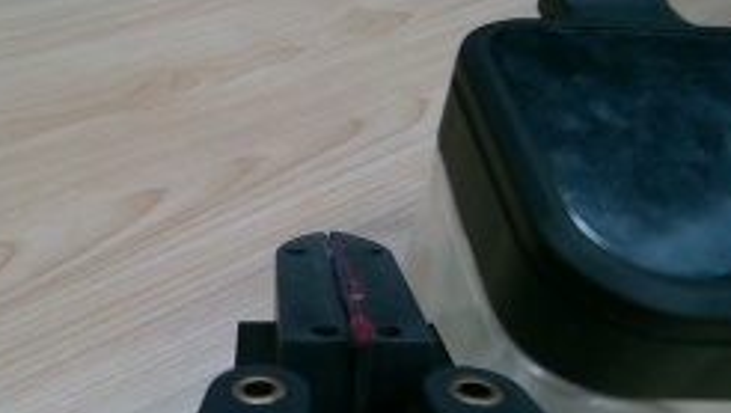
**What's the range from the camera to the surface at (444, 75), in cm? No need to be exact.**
29

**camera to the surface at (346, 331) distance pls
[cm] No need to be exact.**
8

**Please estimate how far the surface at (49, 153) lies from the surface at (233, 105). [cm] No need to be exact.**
7

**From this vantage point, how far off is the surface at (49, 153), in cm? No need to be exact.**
21

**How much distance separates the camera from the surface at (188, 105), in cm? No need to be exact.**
25

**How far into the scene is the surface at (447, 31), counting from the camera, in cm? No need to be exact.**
32

